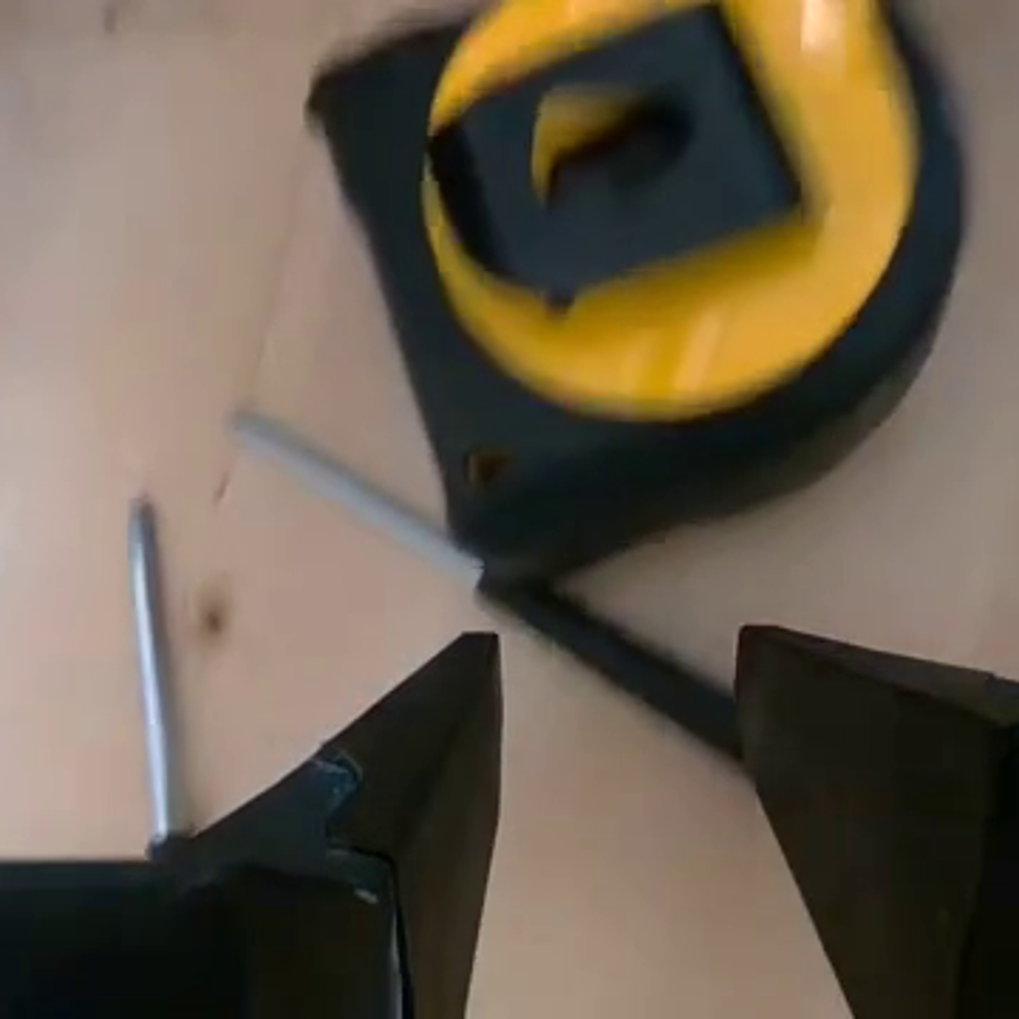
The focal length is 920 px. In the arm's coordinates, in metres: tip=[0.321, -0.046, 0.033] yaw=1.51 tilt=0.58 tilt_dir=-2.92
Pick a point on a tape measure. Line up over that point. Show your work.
Tape measure: pixel (669, 208)
Spot straight below the gripper: (645, 685)
Error right in the picture ≈ 0.008 m
Error up in the picture ≈ 0.053 m
Picture right, in the arm's axes = (cos(yaw), sin(yaw)) = (cos(1.51), sin(1.51)) = (0.061, 0.998)
Picture up, in the arm's axes = (-sin(yaw), cos(yaw)) = (-0.998, 0.061)
Move = error right × picture right + error up × picture up = 0.008 × (0.061, 0.998) + 0.053 × (-0.998, 0.061) = (-0.052, 0.011) m
Goal = tip + move = (0.321, -0.046) + (-0.052, 0.011) = (0.269, -0.035) m
Length of the move = √((-0.052)² + 0.011²) = 0.053 m
Lined up to begin with (within 0.02 m)? 0.053 ≥ 0.02, so no
